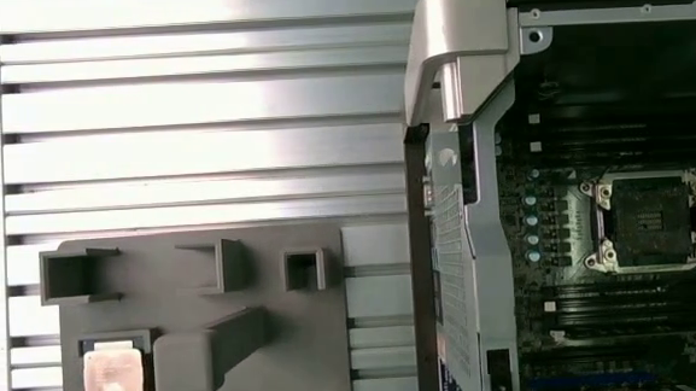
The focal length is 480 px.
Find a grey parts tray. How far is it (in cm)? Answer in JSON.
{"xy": [205, 342], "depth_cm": 22.7}
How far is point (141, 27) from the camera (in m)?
0.378
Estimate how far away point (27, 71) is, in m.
0.376
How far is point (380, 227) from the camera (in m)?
0.375
